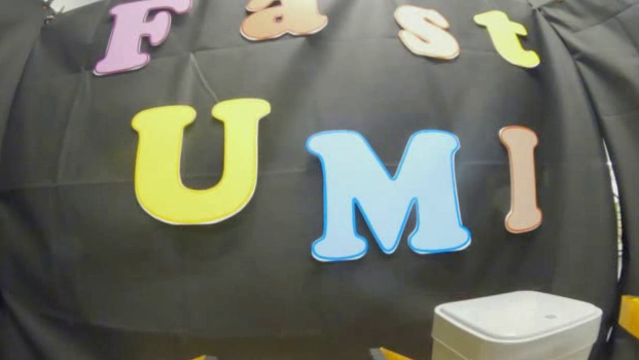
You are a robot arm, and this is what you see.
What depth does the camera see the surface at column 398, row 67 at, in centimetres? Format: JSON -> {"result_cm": 74.7}
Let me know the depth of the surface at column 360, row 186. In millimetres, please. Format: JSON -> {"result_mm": 677}
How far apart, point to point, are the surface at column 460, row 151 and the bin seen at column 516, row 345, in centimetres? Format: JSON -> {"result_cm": 50.5}
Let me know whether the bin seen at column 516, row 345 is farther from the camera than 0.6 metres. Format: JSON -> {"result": false}
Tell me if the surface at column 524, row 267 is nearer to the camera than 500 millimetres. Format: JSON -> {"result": false}
